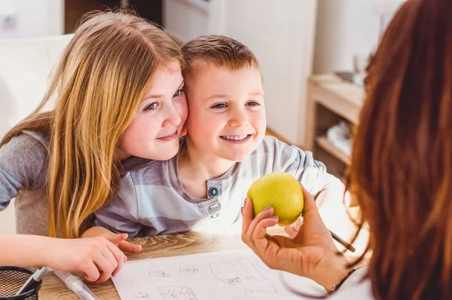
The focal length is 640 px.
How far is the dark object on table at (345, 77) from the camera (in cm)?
334.3
